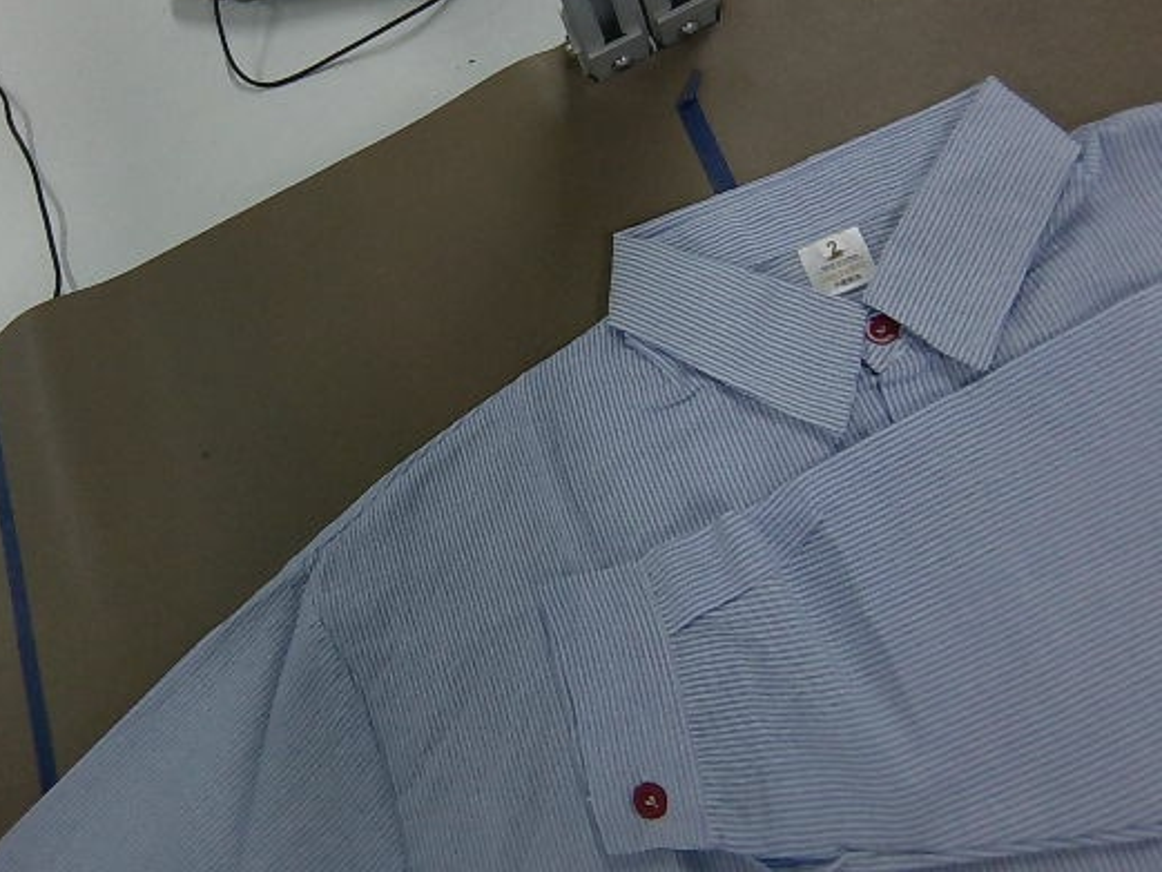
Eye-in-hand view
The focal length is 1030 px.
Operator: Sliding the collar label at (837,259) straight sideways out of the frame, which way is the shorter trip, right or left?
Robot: right
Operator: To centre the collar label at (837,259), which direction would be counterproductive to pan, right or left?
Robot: left
